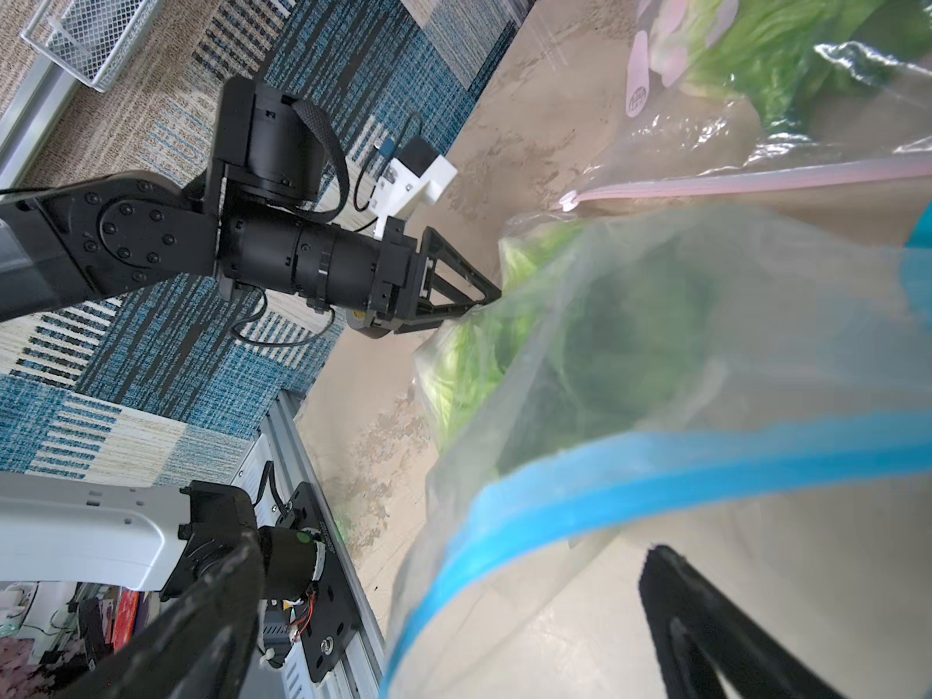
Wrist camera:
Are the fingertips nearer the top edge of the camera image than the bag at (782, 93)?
no
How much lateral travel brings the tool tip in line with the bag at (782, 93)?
186 mm right
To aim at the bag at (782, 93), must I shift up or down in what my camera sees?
up
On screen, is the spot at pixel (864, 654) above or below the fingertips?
below
